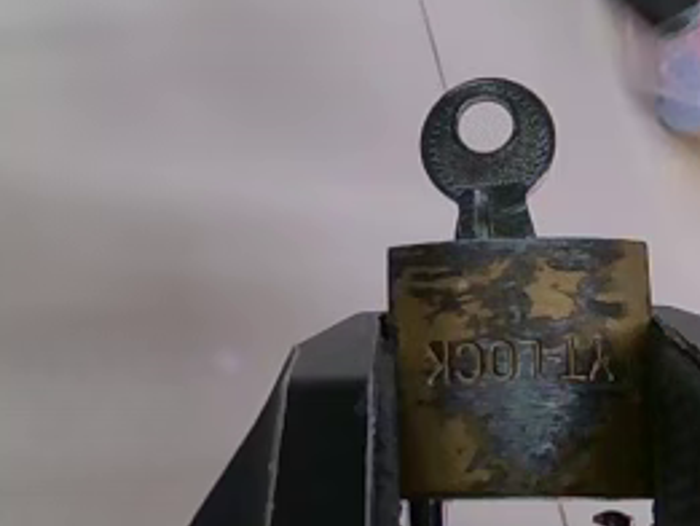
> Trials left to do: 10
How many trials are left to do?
10 trials
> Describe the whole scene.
A worn brass padlock with upside-down lettering is held between two black gripper jaws, and a dark grey key with a round head sticks out of it. Behind it is a plain, pale surface with a thin dark line, and something blurry and colourful is at the top right corner.
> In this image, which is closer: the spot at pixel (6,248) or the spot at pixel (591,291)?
the spot at pixel (591,291)
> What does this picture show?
It shows a black gripper holding a scuffed brass padlock with a key in it, above a pale surface.
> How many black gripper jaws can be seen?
Two
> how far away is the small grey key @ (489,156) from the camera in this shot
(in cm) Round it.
~11cm
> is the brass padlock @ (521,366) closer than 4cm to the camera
no
